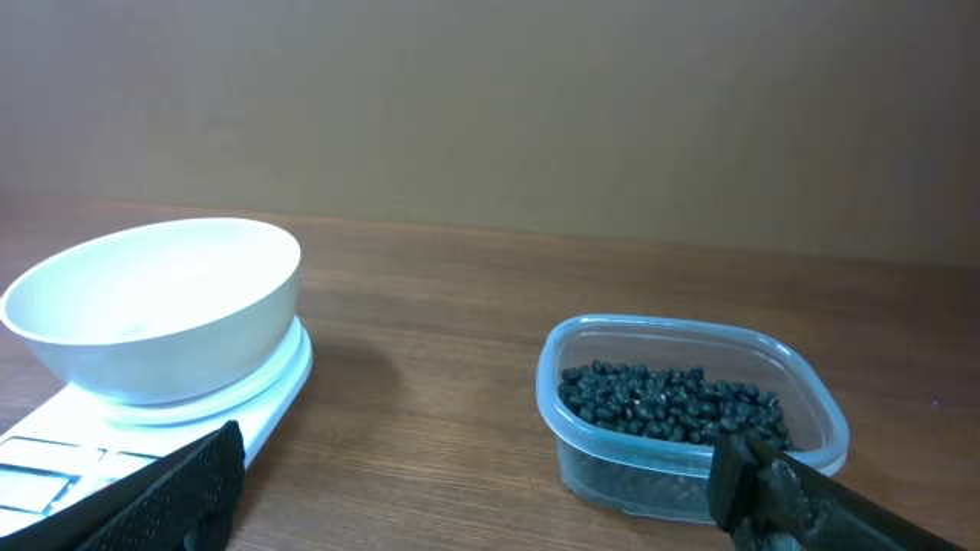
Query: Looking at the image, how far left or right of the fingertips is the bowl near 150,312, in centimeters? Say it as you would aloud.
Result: left by twenty-six centimetres
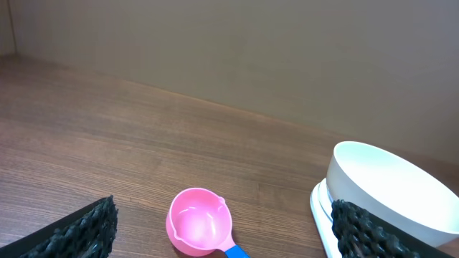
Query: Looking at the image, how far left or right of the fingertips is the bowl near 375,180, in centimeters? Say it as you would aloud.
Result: right by twenty-three centimetres
